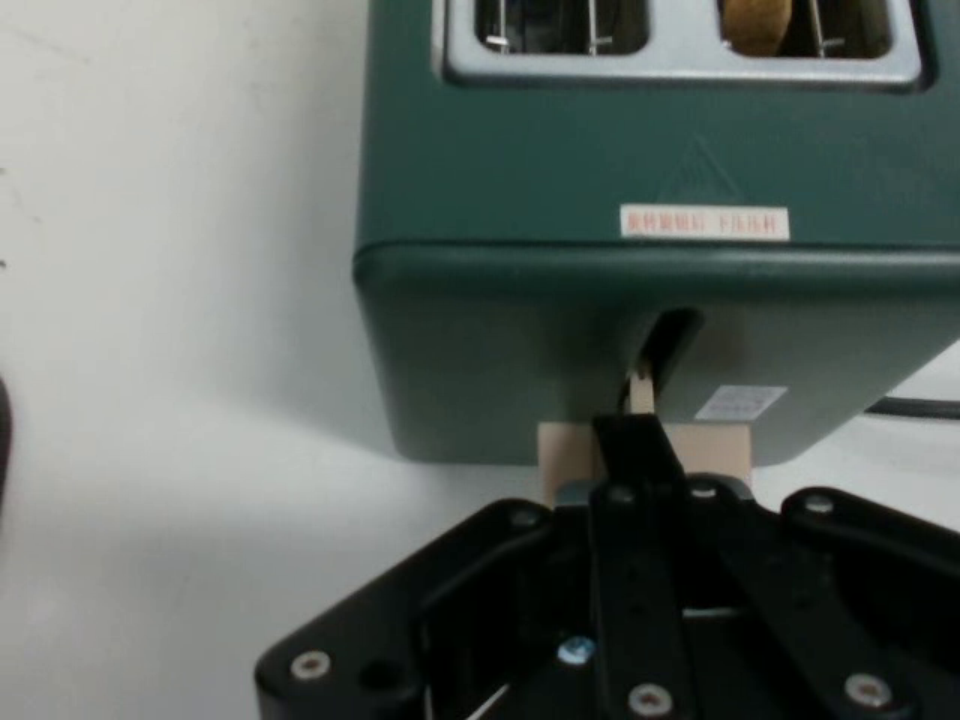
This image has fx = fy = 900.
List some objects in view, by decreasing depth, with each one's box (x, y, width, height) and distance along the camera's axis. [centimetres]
- black cable: [867, 398, 93, 24], 31.2 cm
- green toaster: [352, 0, 608, 465], 16.8 cm
- black object: [256, 416, 704, 304], 11.3 cm

